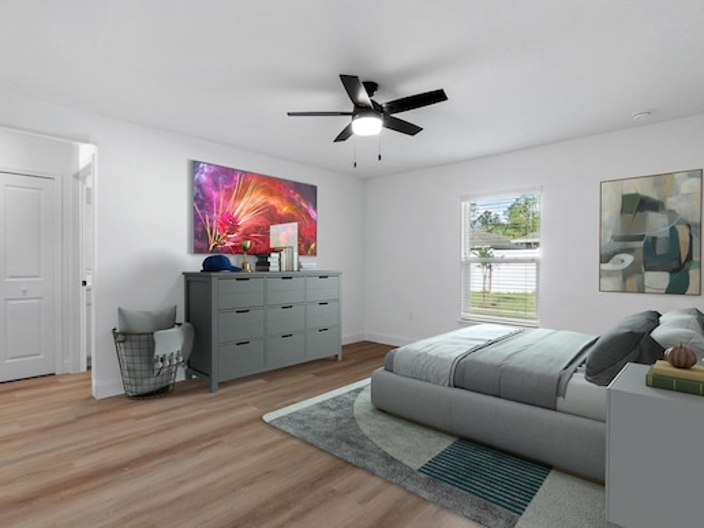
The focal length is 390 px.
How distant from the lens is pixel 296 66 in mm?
2687

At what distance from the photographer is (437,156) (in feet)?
16.1

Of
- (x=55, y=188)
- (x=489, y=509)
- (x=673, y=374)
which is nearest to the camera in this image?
(x=673, y=374)

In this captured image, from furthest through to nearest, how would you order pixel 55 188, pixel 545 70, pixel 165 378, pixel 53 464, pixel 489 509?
pixel 55 188 → pixel 165 378 → pixel 545 70 → pixel 53 464 → pixel 489 509

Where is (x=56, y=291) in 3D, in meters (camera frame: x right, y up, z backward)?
(-3.21, -0.30, -4.13)

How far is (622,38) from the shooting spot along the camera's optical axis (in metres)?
2.43

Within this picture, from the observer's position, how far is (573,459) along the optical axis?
7.00ft

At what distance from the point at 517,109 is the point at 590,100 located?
531mm

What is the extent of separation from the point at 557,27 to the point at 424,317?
12.5 feet

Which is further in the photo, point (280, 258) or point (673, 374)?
point (280, 258)

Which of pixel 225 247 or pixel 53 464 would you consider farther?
pixel 225 247

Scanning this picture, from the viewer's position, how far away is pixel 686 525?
4.75 feet

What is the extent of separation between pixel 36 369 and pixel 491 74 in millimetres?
5056

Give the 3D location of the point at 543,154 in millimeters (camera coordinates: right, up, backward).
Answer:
(2136, 1216, -4533)

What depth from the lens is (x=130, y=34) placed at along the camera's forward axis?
229 cm

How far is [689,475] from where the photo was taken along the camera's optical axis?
1.44 metres

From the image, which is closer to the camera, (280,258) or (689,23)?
(689,23)

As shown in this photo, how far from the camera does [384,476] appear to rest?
2.15 meters

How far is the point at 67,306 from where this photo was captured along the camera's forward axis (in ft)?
13.7

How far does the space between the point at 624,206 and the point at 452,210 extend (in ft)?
6.10

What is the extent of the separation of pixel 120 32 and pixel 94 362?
265 cm

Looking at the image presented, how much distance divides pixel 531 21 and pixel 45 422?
4.17 m

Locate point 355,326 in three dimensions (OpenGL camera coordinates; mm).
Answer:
(45, -977, -6077)
